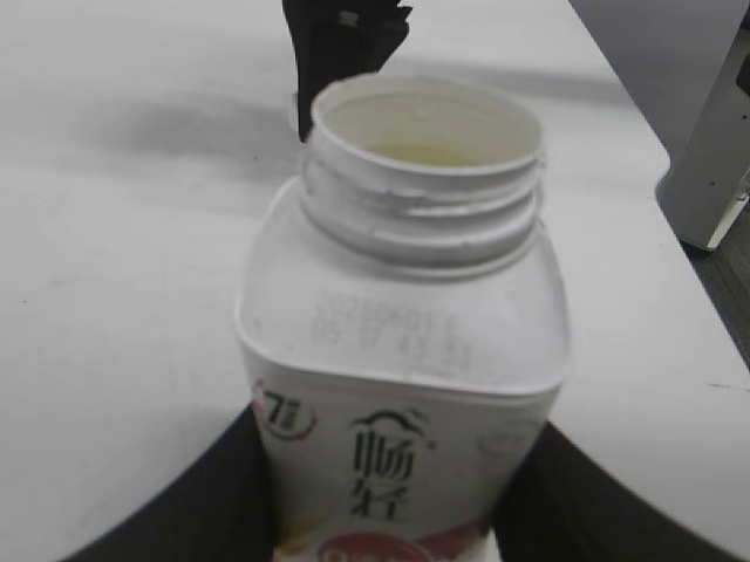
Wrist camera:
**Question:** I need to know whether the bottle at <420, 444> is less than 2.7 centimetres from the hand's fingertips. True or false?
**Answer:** false

